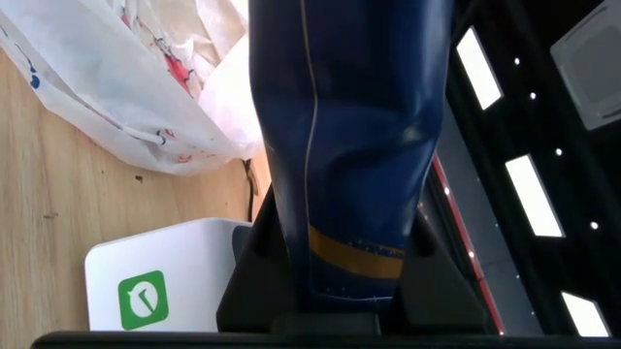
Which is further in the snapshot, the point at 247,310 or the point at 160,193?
the point at 160,193

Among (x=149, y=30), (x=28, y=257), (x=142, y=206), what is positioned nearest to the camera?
(x=28, y=257)

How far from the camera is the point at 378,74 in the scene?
0.149 feet

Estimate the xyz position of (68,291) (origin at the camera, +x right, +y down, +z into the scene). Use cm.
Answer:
(-9.0, 4.3, 12.1)

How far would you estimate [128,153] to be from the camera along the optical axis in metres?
0.17

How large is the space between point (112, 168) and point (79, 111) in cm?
3.5

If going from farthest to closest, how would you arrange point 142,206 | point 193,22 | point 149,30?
point 193,22 → point 149,30 → point 142,206

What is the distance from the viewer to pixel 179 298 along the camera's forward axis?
4.70 inches

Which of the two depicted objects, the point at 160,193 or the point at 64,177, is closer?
the point at 64,177

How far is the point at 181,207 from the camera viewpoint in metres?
0.22

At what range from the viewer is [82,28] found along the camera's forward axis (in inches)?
5.29

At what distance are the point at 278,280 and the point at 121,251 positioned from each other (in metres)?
0.09

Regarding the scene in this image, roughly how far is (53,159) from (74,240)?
1.40 inches

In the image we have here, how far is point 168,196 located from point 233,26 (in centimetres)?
22.7

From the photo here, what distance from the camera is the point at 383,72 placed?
45 millimetres

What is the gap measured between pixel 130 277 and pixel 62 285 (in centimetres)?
2.4

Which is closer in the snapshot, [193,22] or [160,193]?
[160,193]

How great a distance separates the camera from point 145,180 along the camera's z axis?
0.19m

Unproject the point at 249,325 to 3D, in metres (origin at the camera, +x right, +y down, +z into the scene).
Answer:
(-0.012, 0.030, 0.065)

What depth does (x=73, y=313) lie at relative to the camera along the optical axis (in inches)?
4.74

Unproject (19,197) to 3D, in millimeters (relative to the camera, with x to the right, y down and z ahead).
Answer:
(-103, 7, 116)

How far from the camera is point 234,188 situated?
1.175 ft

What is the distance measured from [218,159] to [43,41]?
0.13m
